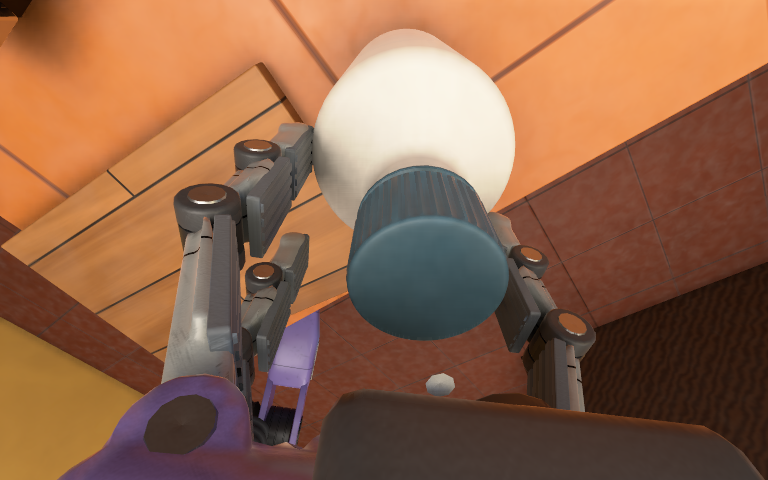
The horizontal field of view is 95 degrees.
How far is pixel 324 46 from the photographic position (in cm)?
26.4

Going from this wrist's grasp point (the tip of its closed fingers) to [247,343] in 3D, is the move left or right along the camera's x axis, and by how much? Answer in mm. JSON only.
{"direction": "left", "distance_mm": 50}

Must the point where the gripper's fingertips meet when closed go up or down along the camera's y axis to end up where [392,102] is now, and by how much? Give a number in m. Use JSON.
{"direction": "up", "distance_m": 0.044}

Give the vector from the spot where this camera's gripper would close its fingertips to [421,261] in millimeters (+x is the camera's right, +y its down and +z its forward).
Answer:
(4, 7, -77)

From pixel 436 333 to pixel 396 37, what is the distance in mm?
150

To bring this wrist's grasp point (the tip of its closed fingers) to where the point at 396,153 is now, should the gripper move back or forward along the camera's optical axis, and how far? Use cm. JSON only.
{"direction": "back", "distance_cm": 4.1}

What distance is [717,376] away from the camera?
4.274ft

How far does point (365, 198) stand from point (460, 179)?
0.088ft

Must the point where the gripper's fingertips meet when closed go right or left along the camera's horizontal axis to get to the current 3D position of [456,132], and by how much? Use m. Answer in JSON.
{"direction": "right", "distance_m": 0.020}

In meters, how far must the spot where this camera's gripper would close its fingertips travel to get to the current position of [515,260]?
0.05

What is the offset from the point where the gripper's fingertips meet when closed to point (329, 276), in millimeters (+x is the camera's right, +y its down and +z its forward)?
(-62, 40, 213)

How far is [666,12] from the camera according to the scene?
0.25m

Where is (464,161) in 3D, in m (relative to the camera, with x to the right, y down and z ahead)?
(0.027, -0.026, 0.117)

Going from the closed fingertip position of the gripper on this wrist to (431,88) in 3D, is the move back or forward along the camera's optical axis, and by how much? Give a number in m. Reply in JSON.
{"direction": "back", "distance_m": 0.036}

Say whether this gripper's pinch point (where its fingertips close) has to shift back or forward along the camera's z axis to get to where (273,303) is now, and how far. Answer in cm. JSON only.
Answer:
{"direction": "back", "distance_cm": 2.1}

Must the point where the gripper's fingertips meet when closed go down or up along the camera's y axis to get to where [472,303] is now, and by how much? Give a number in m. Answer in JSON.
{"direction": "down", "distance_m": 0.017}

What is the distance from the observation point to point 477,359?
1.86 m

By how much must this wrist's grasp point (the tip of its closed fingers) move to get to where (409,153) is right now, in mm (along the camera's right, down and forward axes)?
(3, -25, -43)

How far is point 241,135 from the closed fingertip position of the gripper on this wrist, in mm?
197

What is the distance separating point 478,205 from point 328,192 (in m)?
0.07
